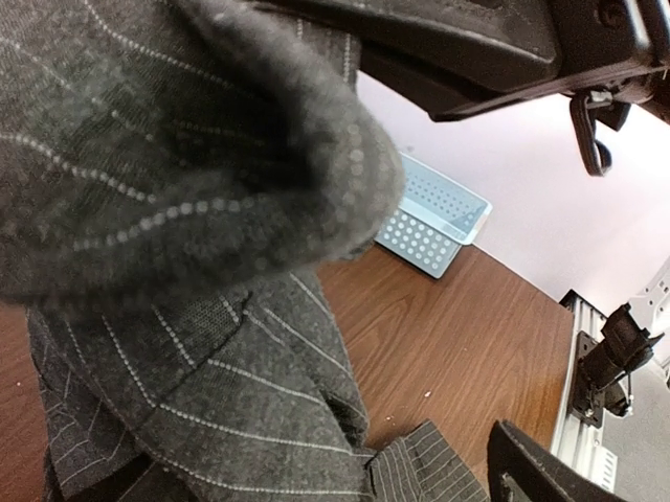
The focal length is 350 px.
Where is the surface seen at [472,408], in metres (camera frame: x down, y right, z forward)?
(0.175, 0.154, 0.377)

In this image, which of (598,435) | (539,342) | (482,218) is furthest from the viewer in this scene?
(482,218)

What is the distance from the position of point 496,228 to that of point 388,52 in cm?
67.7

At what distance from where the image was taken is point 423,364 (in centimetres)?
41.2

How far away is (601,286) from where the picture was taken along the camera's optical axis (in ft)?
1.94

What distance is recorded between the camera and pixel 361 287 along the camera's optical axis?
1.595ft

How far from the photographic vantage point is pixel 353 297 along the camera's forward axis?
46.7 centimetres

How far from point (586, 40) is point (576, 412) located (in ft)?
1.67

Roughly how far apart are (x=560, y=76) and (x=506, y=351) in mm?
470

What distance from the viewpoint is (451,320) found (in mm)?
483

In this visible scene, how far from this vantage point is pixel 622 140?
1.524 feet

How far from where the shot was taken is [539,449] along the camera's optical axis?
0.231 ft

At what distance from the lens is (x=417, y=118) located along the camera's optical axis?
2.240 ft

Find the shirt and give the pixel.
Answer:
(209,396)

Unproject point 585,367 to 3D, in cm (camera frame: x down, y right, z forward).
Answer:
(16.7, 38.2, 44.9)

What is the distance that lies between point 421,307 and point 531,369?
19.2 centimetres

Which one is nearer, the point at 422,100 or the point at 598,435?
the point at 422,100
